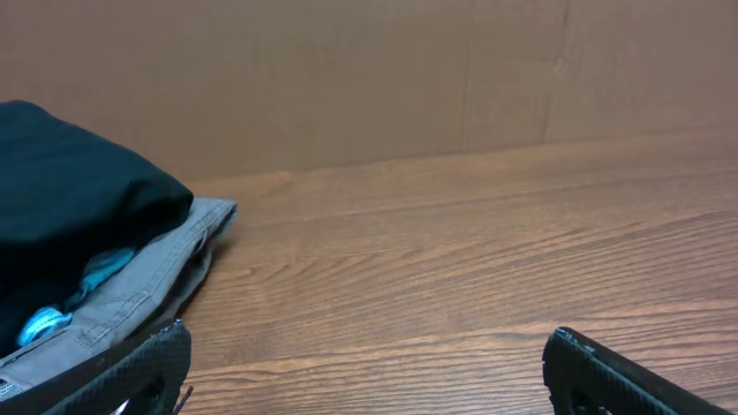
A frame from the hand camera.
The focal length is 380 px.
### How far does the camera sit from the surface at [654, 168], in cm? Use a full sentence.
The range from the camera to the surface at [654, 168] is 53.9 cm.

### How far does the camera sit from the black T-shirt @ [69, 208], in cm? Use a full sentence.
The range from the camera to the black T-shirt @ [69, 208] is 25.6 cm.

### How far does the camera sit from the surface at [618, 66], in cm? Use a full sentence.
The range from the camera to the surface at [618, 66] is 59.0 cm.

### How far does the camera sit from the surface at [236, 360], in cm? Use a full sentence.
The range from the camera to the surface at [236, 360] is 29.8 cm.

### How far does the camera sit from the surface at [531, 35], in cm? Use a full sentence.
The range from the camera to the surface at [531, 35] is 54.8 cm.

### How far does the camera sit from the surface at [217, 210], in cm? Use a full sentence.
The range from the camera to the surface at [217, 210] is 38.9 cm.

